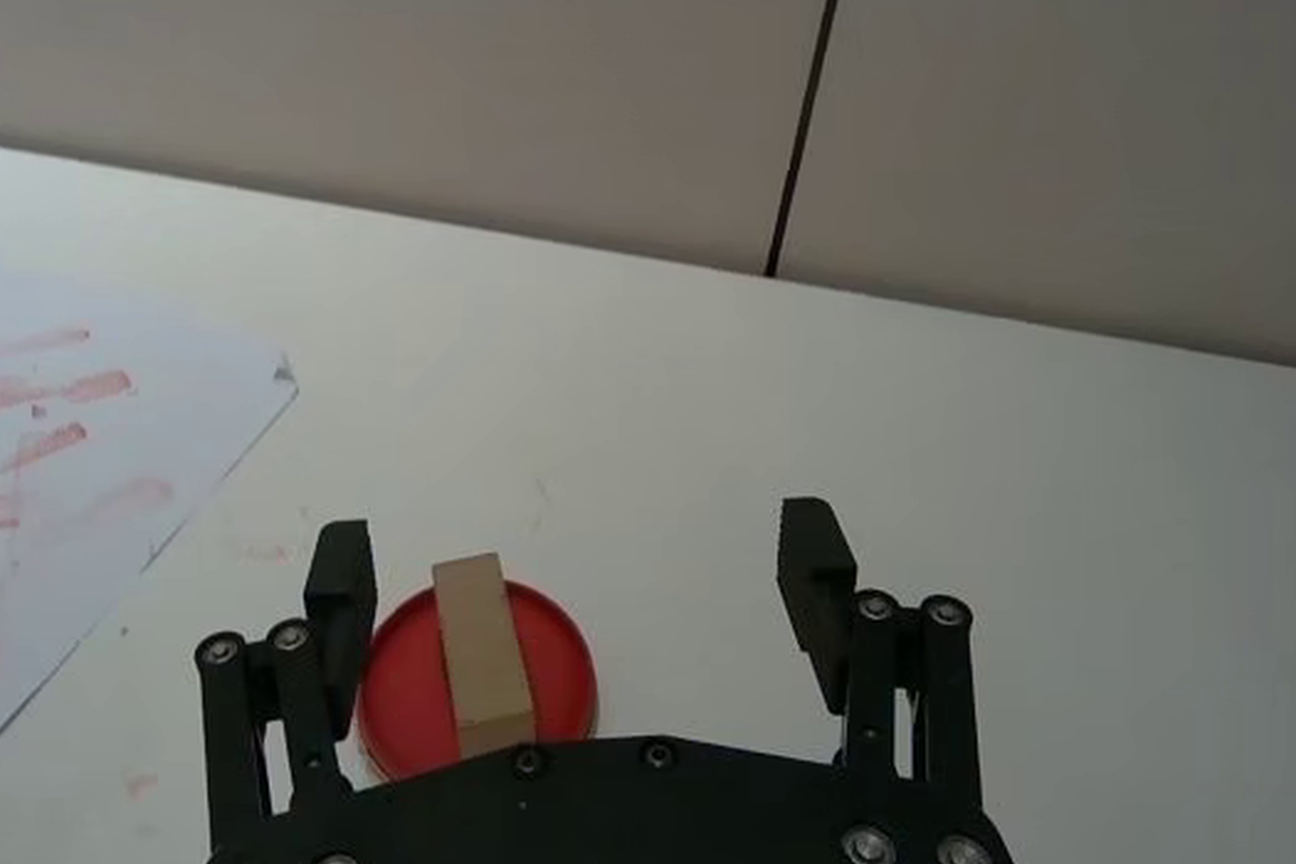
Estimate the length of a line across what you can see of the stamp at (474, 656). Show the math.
True size ≈ 1.9 cm
Opposite edges: (445, 662), (520, 647)
Size in pixels = √((520 − 445)² + (662 − 647)²) = 76 px
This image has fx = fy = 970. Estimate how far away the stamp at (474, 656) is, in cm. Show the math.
Depth = focal length × true size / size in pixels = 970 × 1.9 / 76 = 24.2 cm
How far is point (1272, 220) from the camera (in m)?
0.398
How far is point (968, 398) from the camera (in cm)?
39.0
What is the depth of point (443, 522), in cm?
32.4
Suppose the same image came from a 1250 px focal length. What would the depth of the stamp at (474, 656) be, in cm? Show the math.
Depth = focal length × true size / size in pixels = 1250 × 1.9 / 76 = 31.2 cm
